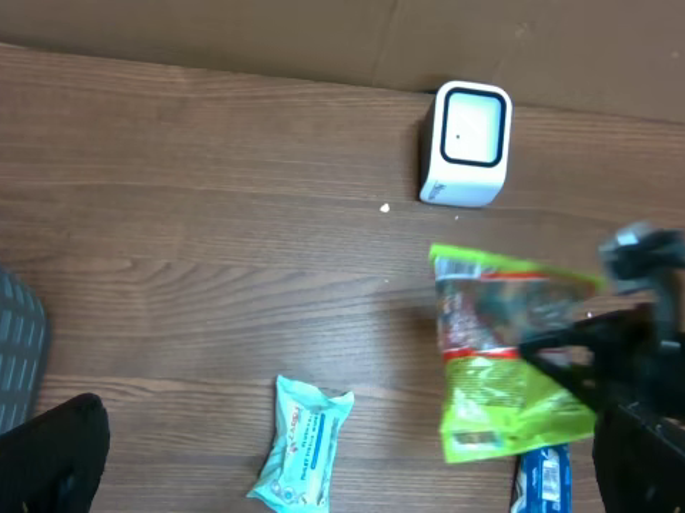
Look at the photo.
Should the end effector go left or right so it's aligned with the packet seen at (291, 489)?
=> Left
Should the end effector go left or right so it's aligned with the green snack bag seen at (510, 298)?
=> Right
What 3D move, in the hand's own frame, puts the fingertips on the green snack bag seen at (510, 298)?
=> 13.3 cm right, 12.2 cm down, 25.1 cm forward
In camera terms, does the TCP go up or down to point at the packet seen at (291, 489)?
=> Down
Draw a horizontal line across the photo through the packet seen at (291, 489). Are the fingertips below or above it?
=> Above
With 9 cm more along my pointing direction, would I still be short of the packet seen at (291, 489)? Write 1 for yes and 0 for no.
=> 1
